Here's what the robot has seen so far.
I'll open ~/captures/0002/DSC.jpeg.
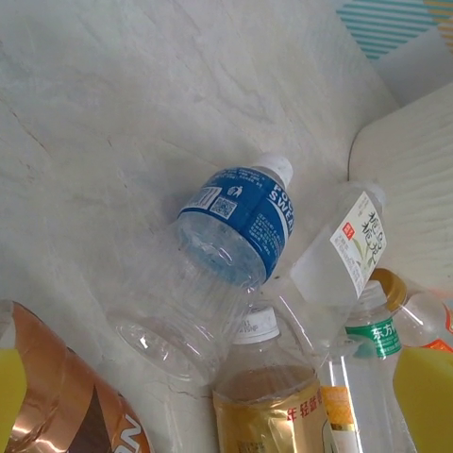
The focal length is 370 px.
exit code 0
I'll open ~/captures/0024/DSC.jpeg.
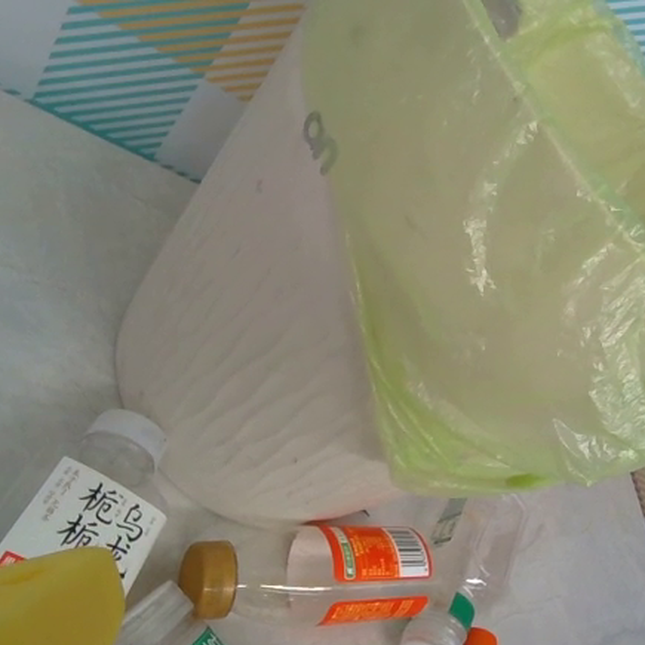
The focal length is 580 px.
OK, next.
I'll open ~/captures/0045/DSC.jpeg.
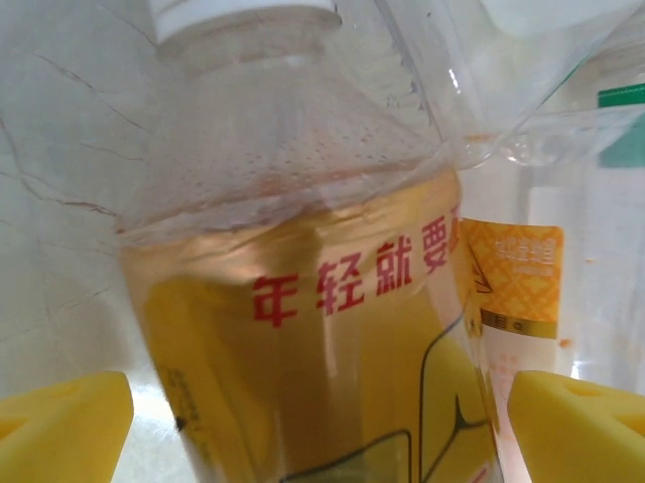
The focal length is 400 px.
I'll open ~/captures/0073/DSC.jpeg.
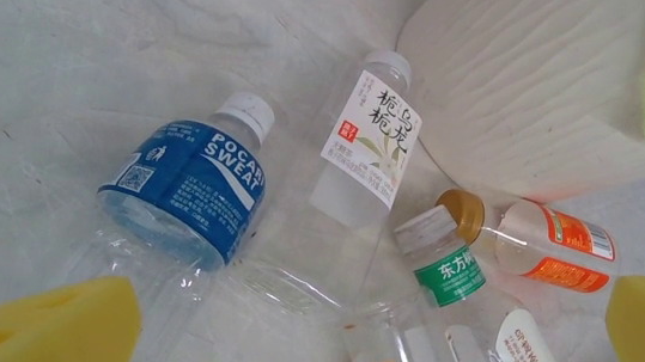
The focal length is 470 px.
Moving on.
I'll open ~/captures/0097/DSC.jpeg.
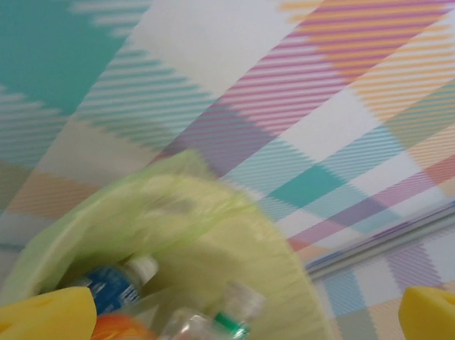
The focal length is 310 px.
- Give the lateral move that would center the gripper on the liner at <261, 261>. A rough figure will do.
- 0.02m to the right
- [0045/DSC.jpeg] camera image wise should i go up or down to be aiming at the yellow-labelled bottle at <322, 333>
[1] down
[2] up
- [2]
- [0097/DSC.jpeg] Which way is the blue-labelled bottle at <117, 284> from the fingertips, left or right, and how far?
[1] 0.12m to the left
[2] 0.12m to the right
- [1]
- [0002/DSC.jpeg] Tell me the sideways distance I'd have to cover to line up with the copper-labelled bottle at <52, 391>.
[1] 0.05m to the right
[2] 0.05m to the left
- [2]
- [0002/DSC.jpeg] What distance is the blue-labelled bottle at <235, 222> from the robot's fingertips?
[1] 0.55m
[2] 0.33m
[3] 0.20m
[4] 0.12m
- [4]
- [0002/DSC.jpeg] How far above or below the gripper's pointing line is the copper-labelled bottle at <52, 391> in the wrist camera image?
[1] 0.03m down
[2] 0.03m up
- [1]
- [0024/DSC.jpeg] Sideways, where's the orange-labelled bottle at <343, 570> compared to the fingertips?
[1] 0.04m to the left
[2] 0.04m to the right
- [1]
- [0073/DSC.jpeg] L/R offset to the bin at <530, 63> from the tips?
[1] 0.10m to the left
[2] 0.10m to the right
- [2]
